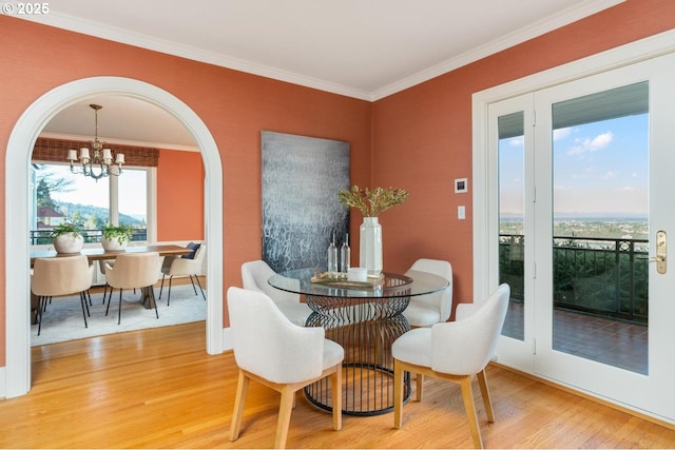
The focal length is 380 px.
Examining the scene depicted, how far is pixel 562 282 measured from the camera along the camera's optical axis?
2729 mm

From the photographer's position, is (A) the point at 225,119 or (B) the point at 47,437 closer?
(B) the point at 47,437

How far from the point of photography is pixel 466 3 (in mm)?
2523

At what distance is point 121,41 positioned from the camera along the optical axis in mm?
2951

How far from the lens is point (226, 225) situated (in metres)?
3.44

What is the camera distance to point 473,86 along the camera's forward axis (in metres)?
3.29

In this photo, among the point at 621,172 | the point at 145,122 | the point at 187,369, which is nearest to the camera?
the point at 621,172

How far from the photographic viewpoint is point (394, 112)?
13.6ft

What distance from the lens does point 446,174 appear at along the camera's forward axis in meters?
3.54

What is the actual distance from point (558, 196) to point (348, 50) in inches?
81.0

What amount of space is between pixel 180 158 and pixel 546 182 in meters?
6.73

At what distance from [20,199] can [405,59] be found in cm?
322

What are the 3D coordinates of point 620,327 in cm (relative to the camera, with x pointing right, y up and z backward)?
(184, -67, -245)

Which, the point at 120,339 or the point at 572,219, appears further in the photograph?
the point at 120,339

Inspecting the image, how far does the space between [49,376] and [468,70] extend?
4.22 m

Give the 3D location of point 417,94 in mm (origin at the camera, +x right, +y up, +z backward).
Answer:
(811, 1332, -3836)

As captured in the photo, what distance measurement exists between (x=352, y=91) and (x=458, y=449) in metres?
3.54

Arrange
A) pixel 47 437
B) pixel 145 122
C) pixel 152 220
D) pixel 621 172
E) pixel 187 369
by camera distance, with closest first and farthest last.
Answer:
pixel 47 437 < pixel 621 172 < pixel 187 369 < pixel 145 122 < pixel 152 220

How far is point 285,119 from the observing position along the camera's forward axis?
382cm

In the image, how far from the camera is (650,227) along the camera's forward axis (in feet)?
7.54

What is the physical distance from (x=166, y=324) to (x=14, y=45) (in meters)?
2.94

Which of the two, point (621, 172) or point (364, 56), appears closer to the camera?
point (621, 172)

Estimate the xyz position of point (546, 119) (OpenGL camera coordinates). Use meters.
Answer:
(1.55, 0.78, -2.79)
